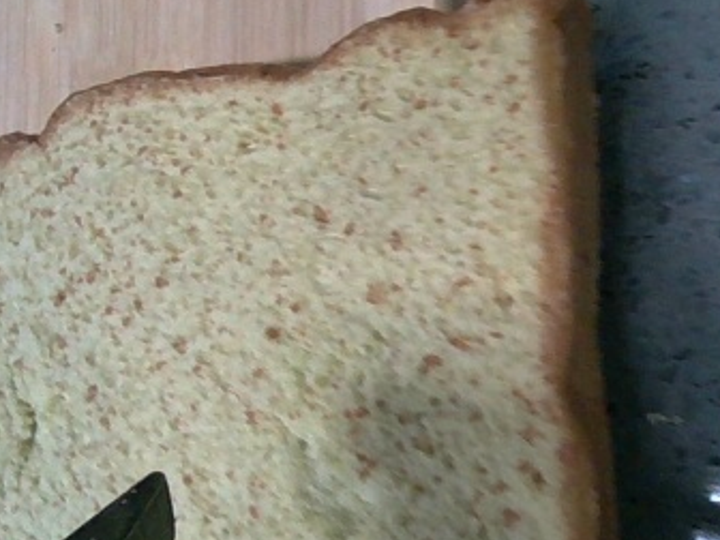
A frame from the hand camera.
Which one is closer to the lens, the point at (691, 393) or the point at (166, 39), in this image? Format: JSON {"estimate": "point at (691, 393)"}
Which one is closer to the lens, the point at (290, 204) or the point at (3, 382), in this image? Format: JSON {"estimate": "point at (290, 204)"}
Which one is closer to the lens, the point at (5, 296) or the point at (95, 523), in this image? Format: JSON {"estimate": "point at (95, 523)"}
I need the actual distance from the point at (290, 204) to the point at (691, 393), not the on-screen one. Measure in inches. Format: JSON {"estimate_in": 2.7}
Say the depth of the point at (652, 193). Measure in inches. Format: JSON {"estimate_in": 5.1}
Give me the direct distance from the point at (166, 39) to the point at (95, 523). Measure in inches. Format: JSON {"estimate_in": 4.1}
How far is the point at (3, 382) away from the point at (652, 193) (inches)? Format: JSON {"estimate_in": 5.0}
